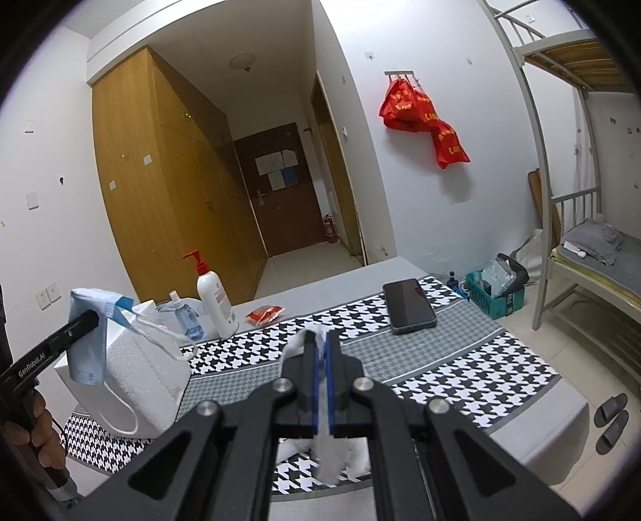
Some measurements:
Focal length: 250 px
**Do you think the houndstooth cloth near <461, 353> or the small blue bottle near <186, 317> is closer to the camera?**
the houndstooth cloth

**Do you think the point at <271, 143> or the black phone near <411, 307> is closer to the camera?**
the black phone near <411, 307>

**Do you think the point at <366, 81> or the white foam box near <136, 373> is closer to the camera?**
the white foam box near <136, 373>

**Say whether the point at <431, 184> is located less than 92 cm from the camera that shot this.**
no

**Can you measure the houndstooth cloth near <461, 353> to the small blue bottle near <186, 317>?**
55.9 cm

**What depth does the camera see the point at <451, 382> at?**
25.1 cm

